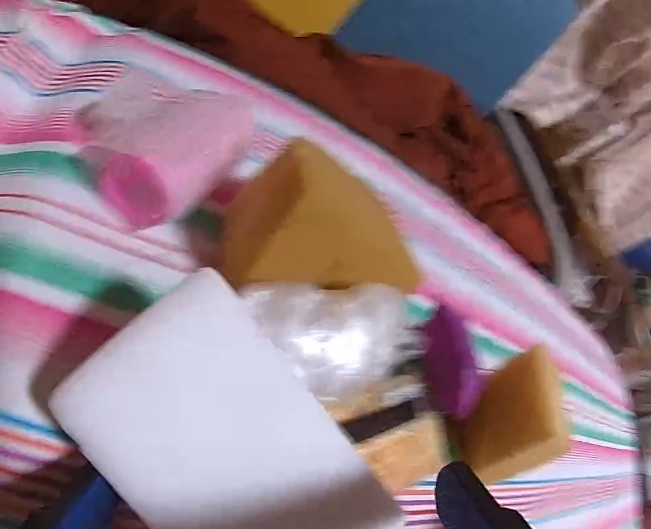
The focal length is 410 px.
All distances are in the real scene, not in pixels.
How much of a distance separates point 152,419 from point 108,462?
0.017 m

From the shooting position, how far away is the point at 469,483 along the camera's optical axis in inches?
3.65

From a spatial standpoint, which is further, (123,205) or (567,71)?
(567,71)

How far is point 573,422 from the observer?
33.4 centimetres

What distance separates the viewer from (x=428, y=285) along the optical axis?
25.3 centimetres

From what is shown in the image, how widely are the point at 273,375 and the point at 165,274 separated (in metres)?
0.069

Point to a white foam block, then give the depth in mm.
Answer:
[219,433], 91 mm

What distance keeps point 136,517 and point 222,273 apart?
3.65 inches

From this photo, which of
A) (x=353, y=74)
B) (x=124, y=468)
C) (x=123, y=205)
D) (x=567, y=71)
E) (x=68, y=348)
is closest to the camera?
(x=124, y=468)

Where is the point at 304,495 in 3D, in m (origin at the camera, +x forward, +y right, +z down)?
(0.094, -0.005, 0.059)

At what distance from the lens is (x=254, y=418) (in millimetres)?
94

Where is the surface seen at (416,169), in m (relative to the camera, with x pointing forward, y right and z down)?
(0.334, 0.076, -0.080)

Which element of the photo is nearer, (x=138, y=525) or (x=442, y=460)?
(x=138, y=525)

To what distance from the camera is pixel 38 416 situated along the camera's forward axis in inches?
3.60

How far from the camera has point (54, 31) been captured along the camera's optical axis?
0.168 metres

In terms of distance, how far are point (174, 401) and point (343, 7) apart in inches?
29.39

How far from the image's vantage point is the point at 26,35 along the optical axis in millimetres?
152

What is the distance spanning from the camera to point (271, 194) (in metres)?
0.140
